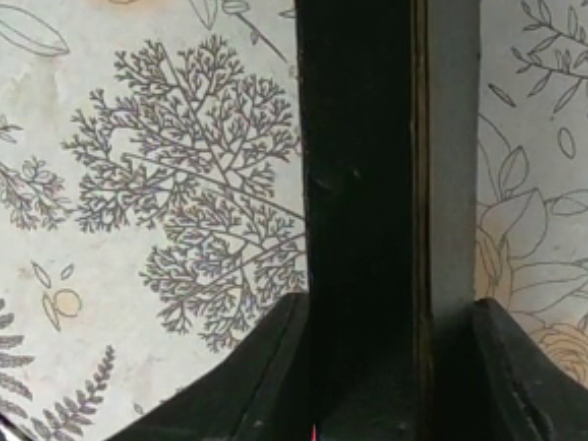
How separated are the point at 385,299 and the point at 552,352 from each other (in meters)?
0.101

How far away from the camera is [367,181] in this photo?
0.408ft

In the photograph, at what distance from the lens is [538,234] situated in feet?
0.676

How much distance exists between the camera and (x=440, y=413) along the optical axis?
0.434 ft

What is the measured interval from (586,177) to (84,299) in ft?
0.419

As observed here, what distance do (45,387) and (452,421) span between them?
0.136 metres

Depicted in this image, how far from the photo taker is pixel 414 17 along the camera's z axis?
0.372ft

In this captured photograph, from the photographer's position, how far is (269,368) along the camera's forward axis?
0.359 ft

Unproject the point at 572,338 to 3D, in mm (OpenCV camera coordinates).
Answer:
(69, 29, 212)

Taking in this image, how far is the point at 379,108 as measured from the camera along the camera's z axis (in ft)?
0.395

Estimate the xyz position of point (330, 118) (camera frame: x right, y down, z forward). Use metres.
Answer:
(0.005, -0.014, 0.123)

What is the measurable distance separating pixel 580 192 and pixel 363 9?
105 millimetres

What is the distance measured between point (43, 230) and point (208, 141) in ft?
0.158

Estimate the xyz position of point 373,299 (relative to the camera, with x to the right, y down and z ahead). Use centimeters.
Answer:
(1.2, 1.2, 13.0)

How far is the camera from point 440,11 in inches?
4.64

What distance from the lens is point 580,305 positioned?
0.209 metres

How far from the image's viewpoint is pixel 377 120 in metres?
0.121
